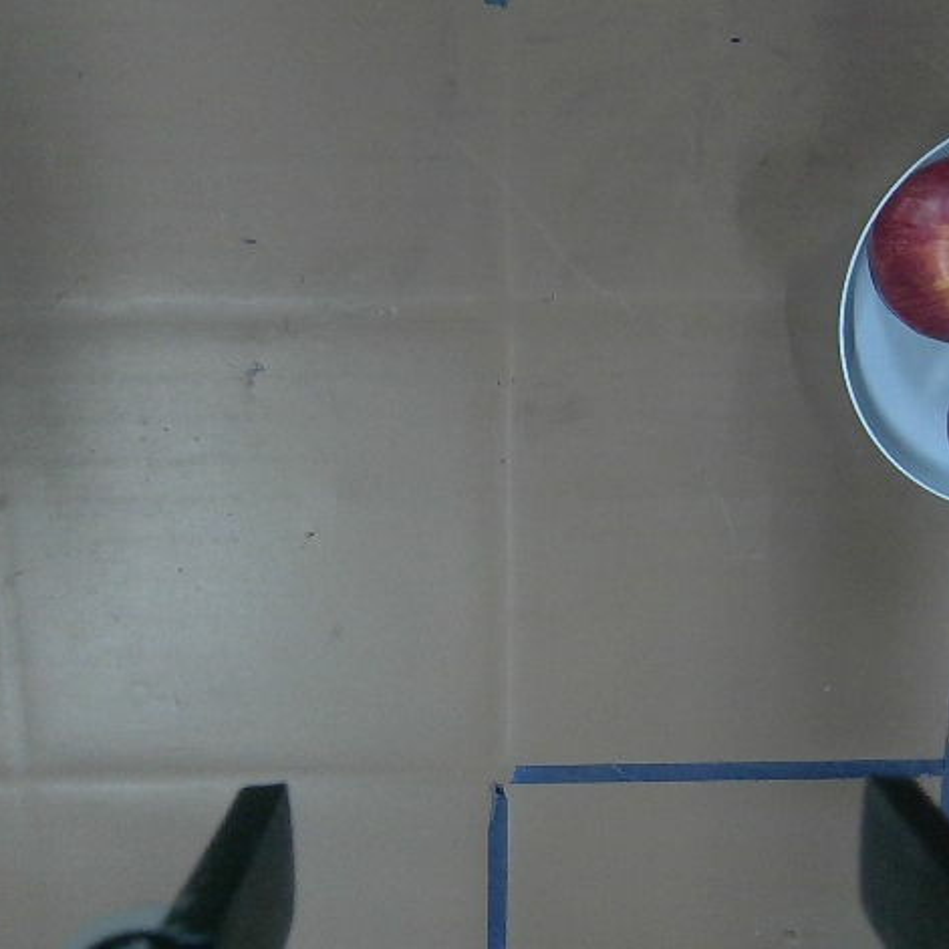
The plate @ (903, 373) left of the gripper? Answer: no
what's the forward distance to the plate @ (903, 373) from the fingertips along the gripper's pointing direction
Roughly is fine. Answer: 29 cm in the pointing direction.
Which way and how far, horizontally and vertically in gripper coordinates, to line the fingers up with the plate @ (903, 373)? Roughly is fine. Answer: Move the gripper 17 cm to the right and 7 cm up.
